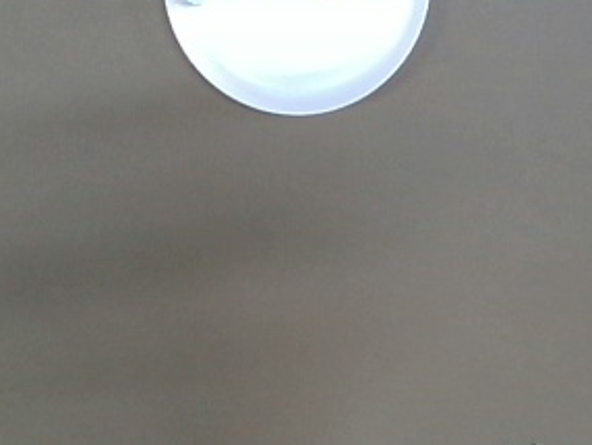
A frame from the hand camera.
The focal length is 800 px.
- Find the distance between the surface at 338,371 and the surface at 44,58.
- About 13.0 in.
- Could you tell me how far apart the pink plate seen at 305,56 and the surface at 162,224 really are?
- About 6.7 in.
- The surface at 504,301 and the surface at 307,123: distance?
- About 8.2 in.
